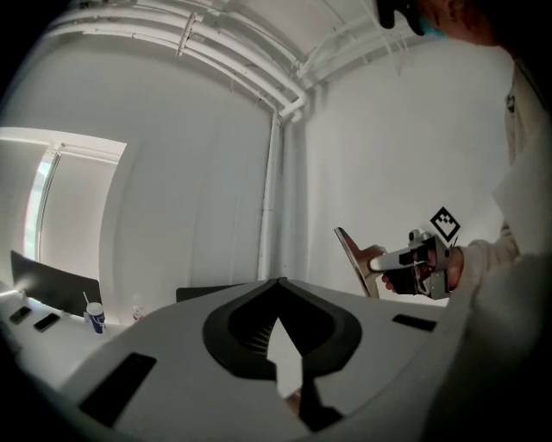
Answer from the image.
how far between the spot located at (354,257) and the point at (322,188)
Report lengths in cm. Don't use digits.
One hundred eighteen centimetres

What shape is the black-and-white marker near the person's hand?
Square, tilted like a diamond

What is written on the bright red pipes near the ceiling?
The pipes are white, not red.

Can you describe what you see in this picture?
A wide-angle view of a white room with pipes along the ceiling, a cup with a straw on a table to the left, and a person on the right holding a device with a black-and-white marker.

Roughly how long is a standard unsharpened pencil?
About 19 centimetres

